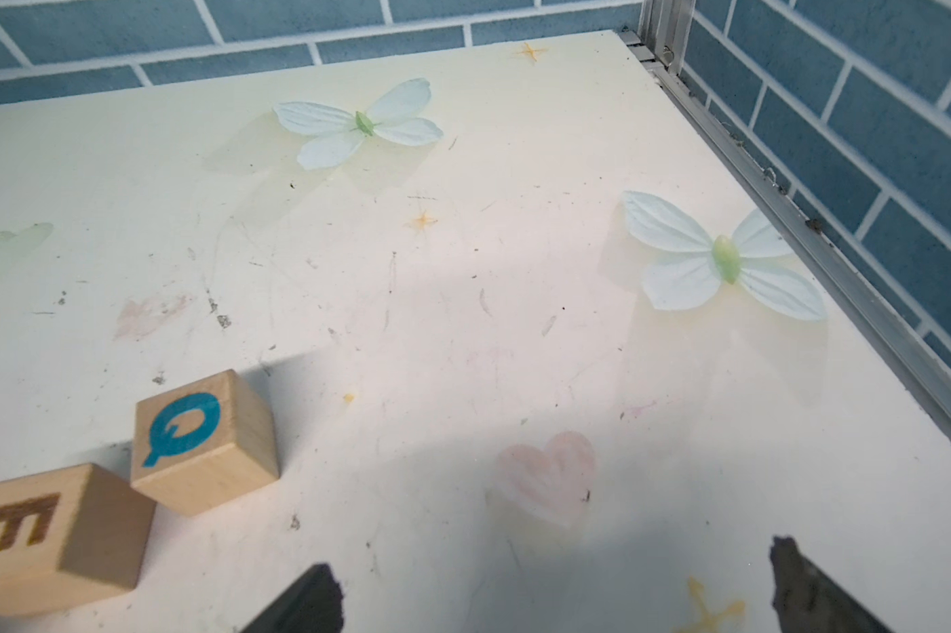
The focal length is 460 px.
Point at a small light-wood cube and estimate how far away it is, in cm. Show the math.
Position in the image: (47, 551)
Endpoints: (25, 476), (54, 610)
Span in the image = sqrt((54 - 25)^2 + (610 - 476)^2) = 137 px
Actual span ≈ 3.8 cm
Distance = focal length * actual span / span in the image = 460 * 3.8 / 137 = 12.8 cm
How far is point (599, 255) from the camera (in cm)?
23.8
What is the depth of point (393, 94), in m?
0.329
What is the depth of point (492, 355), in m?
0.200
